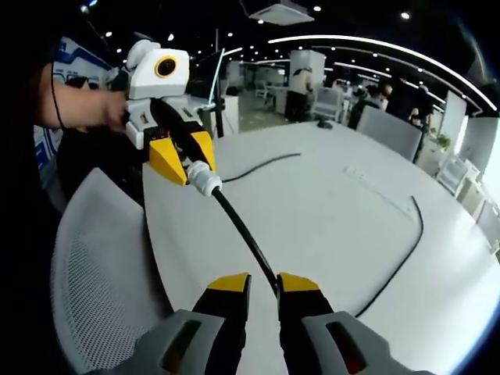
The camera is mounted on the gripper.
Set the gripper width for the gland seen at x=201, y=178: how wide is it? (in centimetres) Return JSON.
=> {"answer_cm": 1.9}
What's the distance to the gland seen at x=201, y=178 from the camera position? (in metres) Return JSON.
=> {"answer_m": 0.122}
